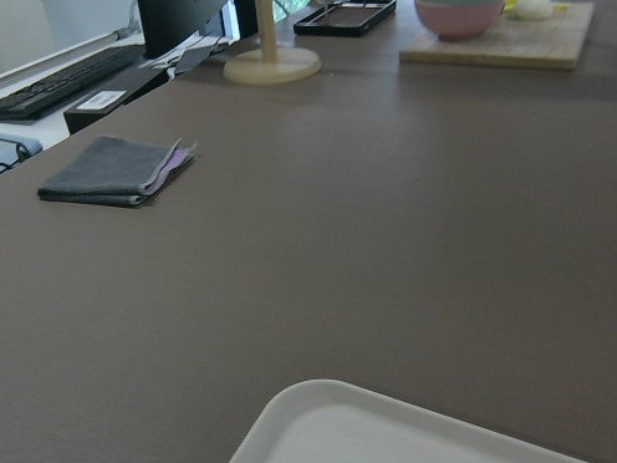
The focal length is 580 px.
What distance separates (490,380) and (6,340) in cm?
32.2

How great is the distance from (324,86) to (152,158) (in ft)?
0.939

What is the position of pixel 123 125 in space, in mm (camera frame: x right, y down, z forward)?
(-235, -135, 725)

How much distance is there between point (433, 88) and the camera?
0.751m

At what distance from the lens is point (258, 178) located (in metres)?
0.576

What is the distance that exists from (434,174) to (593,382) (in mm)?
265

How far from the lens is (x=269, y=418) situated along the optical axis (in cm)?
31.4

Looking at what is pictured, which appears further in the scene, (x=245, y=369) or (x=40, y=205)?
(x=40, y=205)

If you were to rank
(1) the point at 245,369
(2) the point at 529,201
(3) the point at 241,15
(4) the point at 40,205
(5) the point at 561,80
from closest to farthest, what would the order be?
(1) the point at 245,369, (2) the point at 529,201, (4) the point at 40,205, (5) the point at 561,80, (3) the point at 241,15

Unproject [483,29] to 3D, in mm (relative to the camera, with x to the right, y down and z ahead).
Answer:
(255, -295, 855)

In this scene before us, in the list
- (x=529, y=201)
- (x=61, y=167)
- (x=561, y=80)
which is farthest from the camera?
(x=561, y=80)

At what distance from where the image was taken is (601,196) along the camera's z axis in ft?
1.650

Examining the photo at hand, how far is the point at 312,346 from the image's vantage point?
0.373m

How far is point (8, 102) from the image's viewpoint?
1070 millimetres

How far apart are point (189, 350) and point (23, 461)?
114mm

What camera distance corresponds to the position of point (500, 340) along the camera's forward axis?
0.368 meters

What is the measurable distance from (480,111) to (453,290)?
33.5 centimetres

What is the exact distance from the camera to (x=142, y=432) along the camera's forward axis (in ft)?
1.065

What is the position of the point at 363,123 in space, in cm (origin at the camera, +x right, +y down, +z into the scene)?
(6.4, -12.4, 67.1)

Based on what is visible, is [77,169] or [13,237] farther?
[77,169]

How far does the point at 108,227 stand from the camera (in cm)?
51.8

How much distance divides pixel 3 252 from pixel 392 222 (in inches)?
13.30

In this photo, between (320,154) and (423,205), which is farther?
(320,154)
